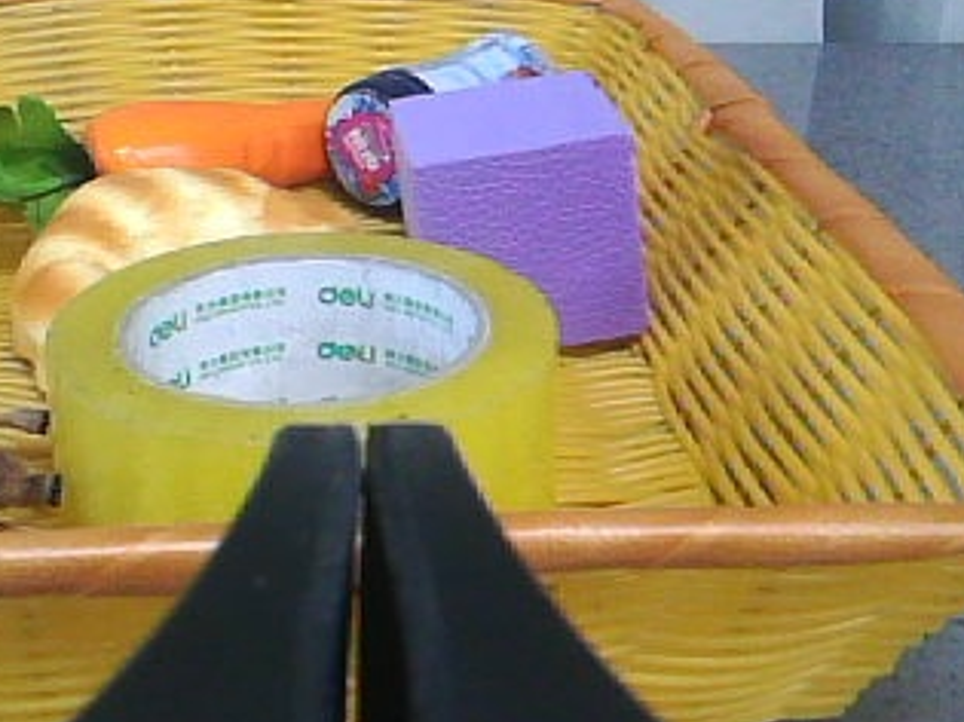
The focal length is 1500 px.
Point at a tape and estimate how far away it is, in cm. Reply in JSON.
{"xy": [218, 344], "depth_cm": 35.7}
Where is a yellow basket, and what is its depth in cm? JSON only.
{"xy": [821, 457], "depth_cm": 31.6}
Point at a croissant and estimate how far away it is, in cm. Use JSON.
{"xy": [130, 215], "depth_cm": 42.3}
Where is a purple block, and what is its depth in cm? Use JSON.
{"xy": [515, 169], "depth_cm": 39.3}
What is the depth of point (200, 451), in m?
0.275
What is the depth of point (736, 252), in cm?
39.4
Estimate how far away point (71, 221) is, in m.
0.418
